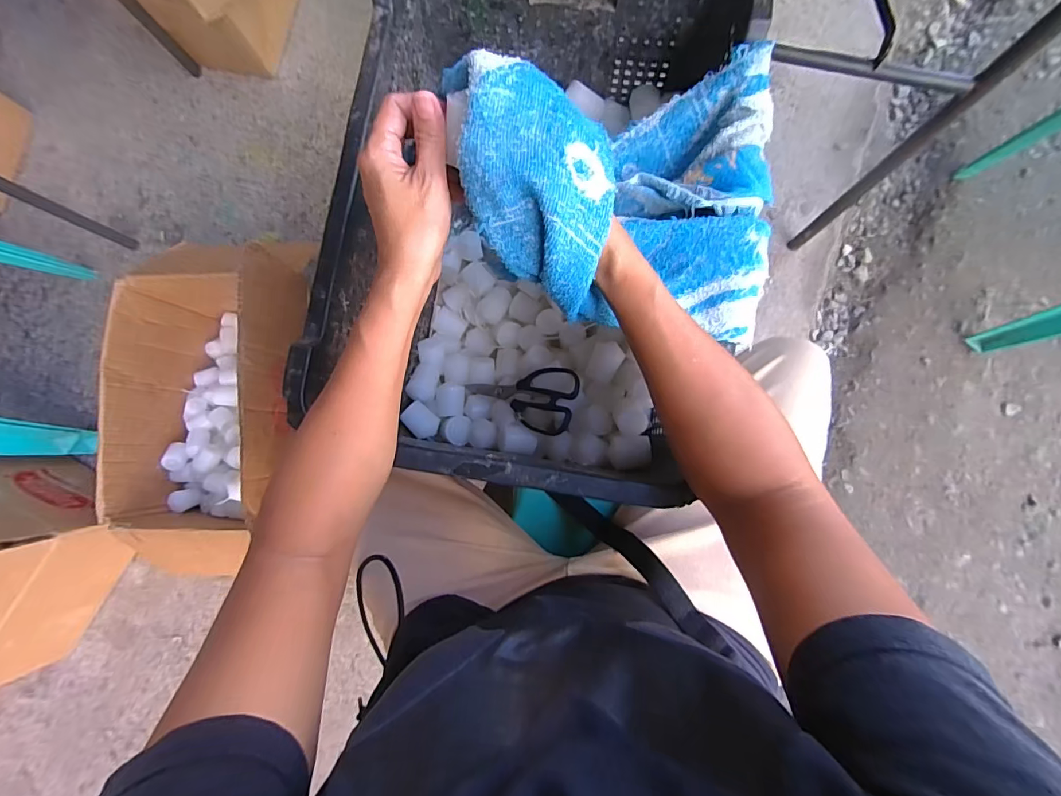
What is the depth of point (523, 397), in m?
0.574
